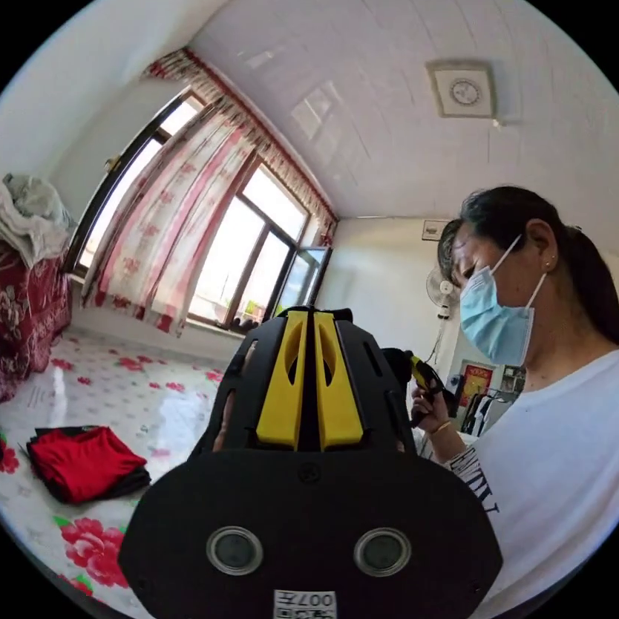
- Find the distance between the spot at pixel 332,233 and the camera.
[A] 173 centimeters
[B] 89 centimeters
[C] 335 centimeters
- C
- Is the spot at pixel 433,139 in front of the spot at pixel 357,181, as seen from the camera?
[A] Yes
[B] No
- A
- Estimate the camera's range to the spot at pixel 228,320.
[A] 257 centimeters
[B] 498 centimeters
[C] 133 centimeters
[D] 69 centimeters
- A
- Tell me which of the spot at pixel 194,369 and the spot at pixel 346,231 sits nearer to the lens.
[A] the spot at pixel 346,231
[B] the spot at pixel 194,369
- B
- Judging from the image, how far is the spot at pixel 332,233 from the spot at pixel 346,231?
[A] 40 centimeters
[B] 24 centimeters
[C] 8 centimeters
[D] 14 centimeters
- B
